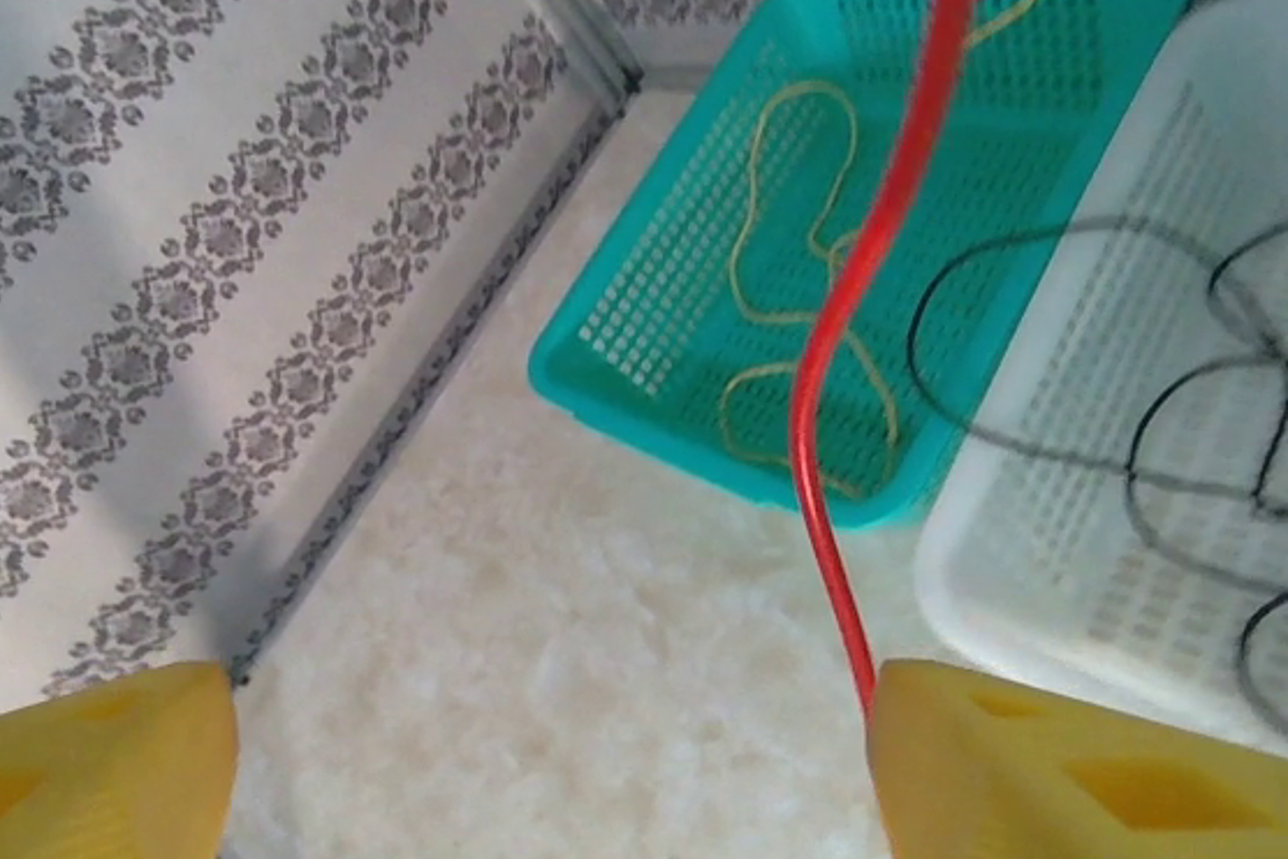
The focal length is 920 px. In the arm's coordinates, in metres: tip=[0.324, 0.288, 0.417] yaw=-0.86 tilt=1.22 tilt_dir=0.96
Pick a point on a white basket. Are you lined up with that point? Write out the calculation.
White basket: at (1057, 563)
Spot straight below the gripper: below the picture
Error right in the picture ~ 0.039 m
Error up in the picture ~ 0.165 m
Picture right, in the arm's axes = (cos(yaw), sin(yaw)) = (cos(-0.86), sin(-0.86)) = (0.652, -0.758)
Picture up, in the arm's axes = (-sin(yaw), cos(yaw)) = (0.758, 0.652)
Move = error right * picture right + error up * picture up = 0.039 * (0.652, -0.758) + 0.165 * (0.758, 0.652) = (0.150, 0.078) m
New position = tip + move = (0.324, 0.288) + (0.150, 0.078) = (0.474, 0.366) m
Distance to move = sqrt(0.150**2 + 0.078**2) = 0.169 m
Lined up (within 0.02 m)? 0.169 >= 0.02, so no
